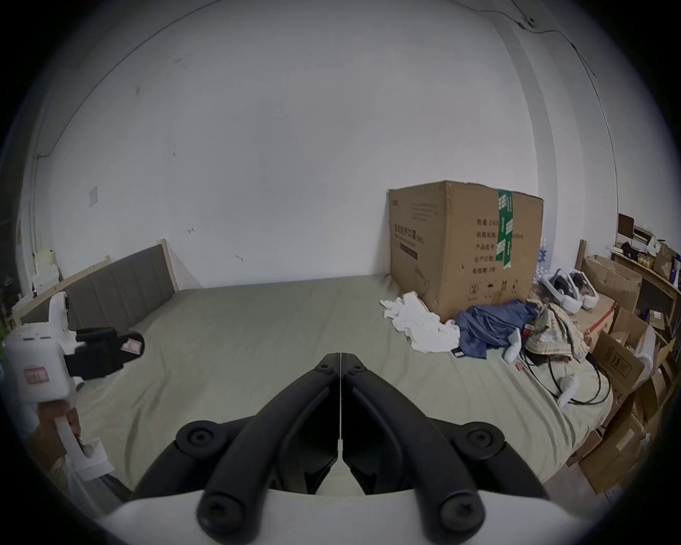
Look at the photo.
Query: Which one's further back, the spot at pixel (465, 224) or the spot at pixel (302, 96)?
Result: the spot at pixel (302, 96)
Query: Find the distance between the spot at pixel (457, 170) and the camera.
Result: about 104.8 centimetres
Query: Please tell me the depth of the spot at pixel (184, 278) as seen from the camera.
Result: about 117.0 centimetres
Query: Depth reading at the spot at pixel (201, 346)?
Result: about 59.7 centimetres
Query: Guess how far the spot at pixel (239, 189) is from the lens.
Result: about 102.3 centimetres
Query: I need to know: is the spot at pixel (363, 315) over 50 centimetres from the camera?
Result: yep
